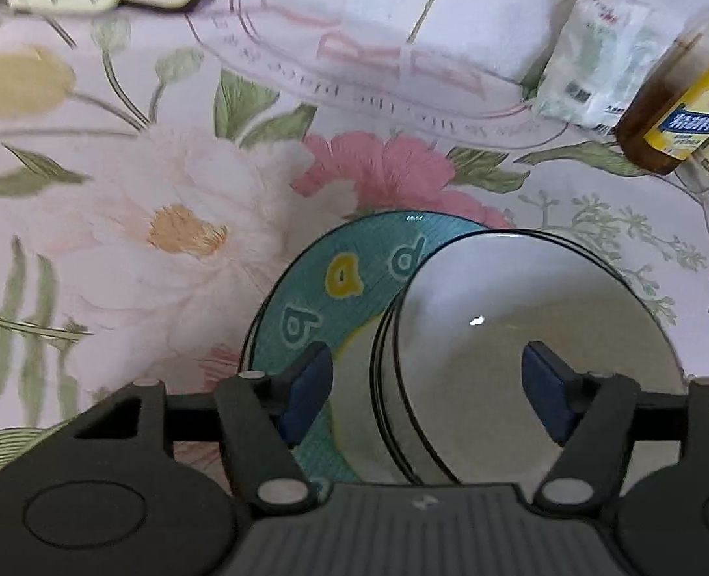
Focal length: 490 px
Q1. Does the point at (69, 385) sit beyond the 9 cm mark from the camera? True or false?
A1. true

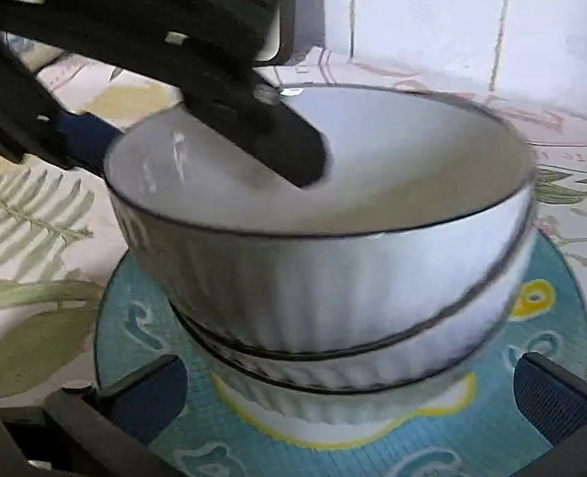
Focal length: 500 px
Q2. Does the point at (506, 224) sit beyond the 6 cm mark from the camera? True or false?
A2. true

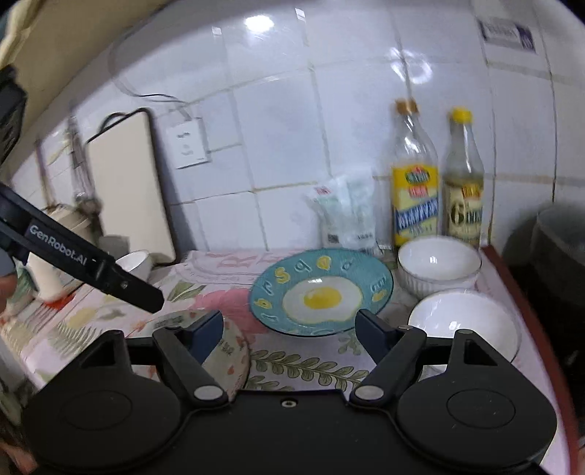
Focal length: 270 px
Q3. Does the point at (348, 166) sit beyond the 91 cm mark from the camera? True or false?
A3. false

